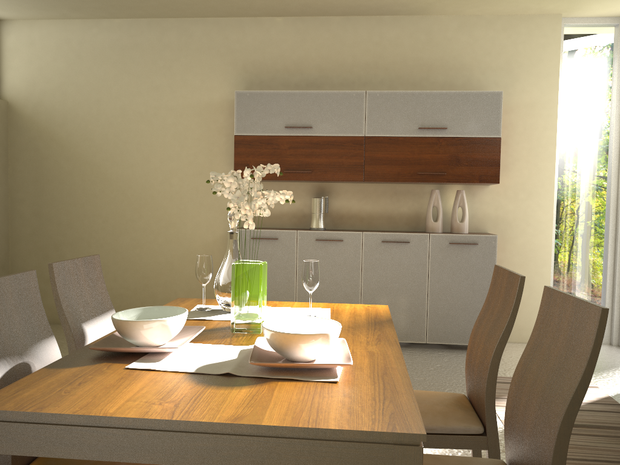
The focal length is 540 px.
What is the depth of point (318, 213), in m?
4.84
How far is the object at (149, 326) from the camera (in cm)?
170.1
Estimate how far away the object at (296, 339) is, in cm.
156.7
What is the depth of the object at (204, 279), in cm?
227.9
